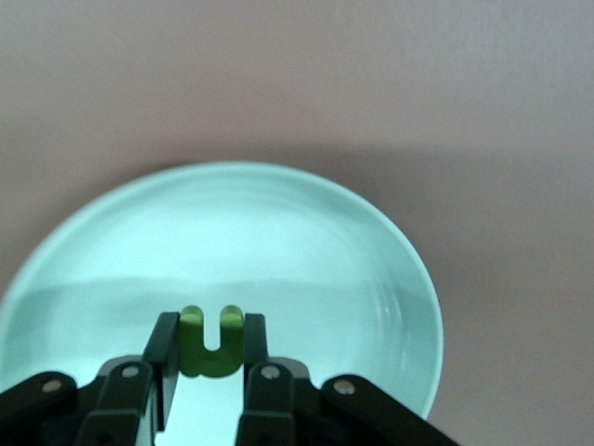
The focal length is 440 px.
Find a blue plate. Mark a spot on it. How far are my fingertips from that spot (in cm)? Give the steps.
Where the fingertips would meet: at (213, 341), depth: about 16.4 cm
Blue plate: at (273, 240), depth: about 19.8 cm
Ahead = object depth - fingertip depth = 19.8 - 16.4 = 3.4 cm
Right of the fingertips: about 2.5 cm
Down from the fingertips: about -3.4 cm
Straight-line distance = sqrt(ahead^2 + right^2 + down^2) = sqrt(3.4^2 + 2.5^2 + (-3.4)^2) = 5.4 cm
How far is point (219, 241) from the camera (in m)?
0.20
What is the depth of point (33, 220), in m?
0.19
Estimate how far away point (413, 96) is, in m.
0.20
